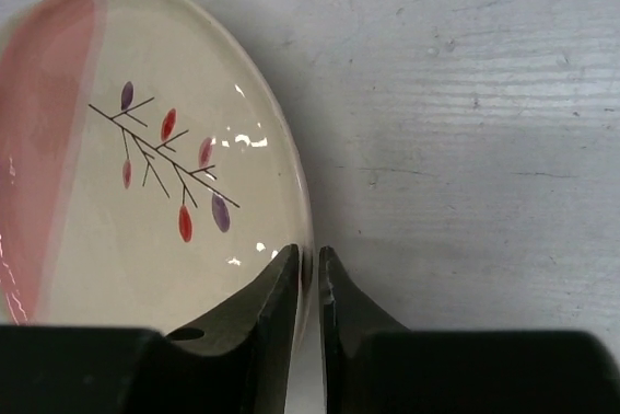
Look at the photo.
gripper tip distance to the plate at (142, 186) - 8.9cm
